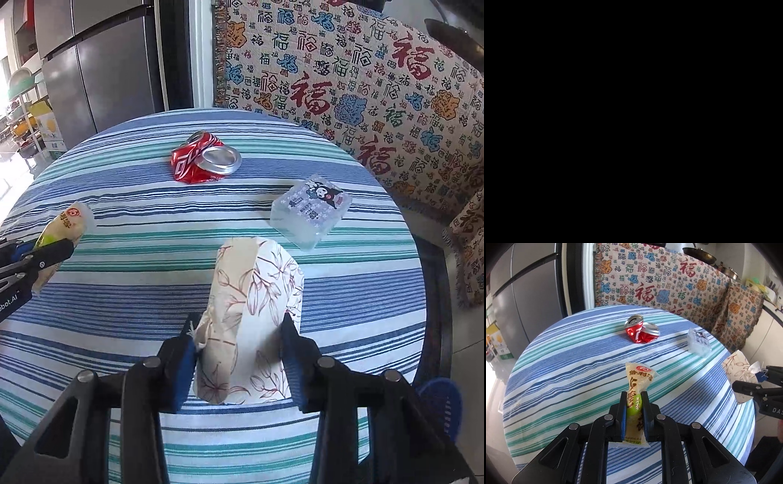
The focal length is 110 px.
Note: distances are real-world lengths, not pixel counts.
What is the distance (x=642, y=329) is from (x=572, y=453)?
249 mm

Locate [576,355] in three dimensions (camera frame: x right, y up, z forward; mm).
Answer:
(-114, 21, 208)

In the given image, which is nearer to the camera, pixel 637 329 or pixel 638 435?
pixel 638 435

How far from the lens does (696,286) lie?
1.681 feet

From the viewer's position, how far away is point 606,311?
14.26 inches

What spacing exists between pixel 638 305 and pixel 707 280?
0.51m

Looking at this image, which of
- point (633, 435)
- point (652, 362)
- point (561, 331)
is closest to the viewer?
point (633, 435)

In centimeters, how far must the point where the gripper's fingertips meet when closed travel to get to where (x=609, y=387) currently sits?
5.4

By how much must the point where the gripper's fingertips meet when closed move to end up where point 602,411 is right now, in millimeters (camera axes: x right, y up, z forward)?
(-42, -27, 13)

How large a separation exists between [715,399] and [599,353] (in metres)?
0.24

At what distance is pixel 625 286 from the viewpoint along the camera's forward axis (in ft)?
1.69

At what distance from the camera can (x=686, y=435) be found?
5.9cm

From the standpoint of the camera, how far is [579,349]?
222 mm

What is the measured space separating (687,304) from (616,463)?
32.50 inches

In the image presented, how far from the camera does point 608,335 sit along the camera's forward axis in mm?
263

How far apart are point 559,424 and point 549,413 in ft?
0.08

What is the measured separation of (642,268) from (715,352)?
54.0 centimetres

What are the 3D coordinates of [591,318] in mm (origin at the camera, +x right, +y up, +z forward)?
(-131, 147, 319)

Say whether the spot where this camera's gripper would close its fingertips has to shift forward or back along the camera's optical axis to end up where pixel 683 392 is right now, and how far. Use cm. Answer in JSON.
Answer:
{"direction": "forward", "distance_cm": 4.5}

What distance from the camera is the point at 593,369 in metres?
0.19

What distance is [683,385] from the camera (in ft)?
0.60

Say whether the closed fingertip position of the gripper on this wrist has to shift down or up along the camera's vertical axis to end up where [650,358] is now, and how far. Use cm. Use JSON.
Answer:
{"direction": "up", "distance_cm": 5.0}

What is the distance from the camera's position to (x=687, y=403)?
160 mm

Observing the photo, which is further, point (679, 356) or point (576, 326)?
point (576, 326)

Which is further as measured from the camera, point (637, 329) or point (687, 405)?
point (637, 329)

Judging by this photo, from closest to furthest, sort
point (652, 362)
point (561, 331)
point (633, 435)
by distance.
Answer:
point (633, 435)
point (652, 362)
point (561, 331)

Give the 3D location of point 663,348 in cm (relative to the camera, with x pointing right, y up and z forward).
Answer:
(6.6, 4.0, 24.9)
